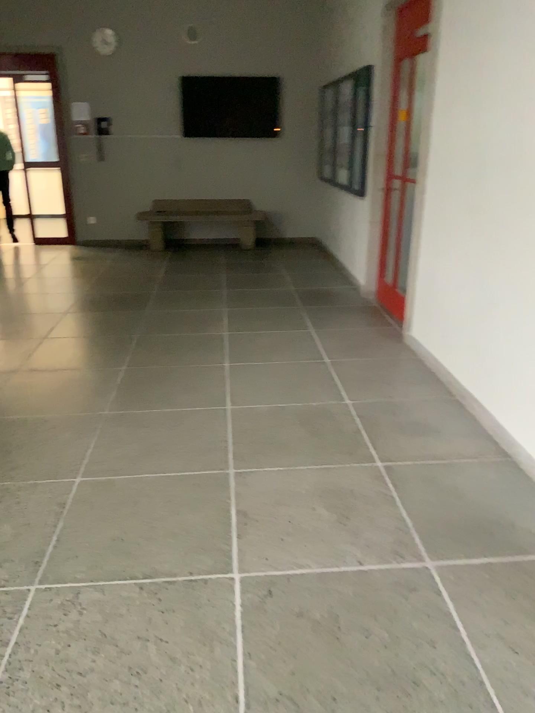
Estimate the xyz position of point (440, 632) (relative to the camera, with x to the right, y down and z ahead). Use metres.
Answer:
(0.53, 0.87, 1.81)

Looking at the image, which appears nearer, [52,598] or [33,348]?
[52,598]

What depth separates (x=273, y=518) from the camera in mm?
2355

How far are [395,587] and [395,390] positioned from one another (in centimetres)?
167

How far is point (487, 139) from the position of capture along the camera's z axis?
3.03 m

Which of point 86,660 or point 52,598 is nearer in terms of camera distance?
point 86,660

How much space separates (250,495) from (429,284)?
6.68ft

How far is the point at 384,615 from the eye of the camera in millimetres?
1876

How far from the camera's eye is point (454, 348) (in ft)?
11.6

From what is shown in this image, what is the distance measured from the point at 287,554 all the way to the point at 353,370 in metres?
1.83

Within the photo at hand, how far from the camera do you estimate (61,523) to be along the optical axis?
7.62 ft

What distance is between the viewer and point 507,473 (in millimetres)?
2668

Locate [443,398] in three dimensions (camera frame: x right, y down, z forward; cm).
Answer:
(103, 29, 343)

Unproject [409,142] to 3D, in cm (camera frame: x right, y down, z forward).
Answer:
(100, -144, 411)

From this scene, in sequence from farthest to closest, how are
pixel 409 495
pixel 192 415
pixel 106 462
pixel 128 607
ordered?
pixel 192 415 → pixel 106 462 → pixel 409 495 → pixel 128 607

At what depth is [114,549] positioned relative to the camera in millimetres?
2176

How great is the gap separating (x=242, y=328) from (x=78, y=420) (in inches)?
70.0

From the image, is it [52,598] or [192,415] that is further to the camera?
[192,415]

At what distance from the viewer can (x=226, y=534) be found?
2260 mm

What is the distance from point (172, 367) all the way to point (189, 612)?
2130mm

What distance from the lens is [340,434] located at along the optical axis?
3.00 metres

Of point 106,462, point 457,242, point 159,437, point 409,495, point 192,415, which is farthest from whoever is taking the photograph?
point 457,242

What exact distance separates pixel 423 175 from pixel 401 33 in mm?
1054
